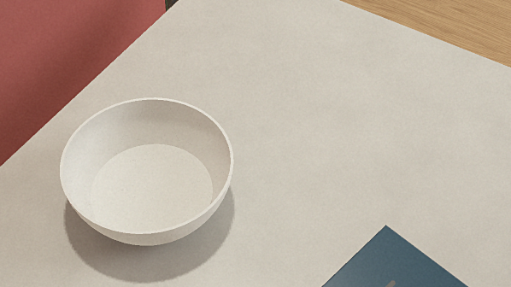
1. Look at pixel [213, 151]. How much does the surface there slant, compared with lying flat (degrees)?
66°.
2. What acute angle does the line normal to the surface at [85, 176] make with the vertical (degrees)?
61°.
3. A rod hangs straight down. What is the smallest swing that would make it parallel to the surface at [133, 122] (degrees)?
21°.
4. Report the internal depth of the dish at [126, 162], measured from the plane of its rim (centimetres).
4.5 centimetres.
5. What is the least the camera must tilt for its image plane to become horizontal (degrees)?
40°.
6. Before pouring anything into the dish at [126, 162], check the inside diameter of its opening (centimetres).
14.4 centimetres.
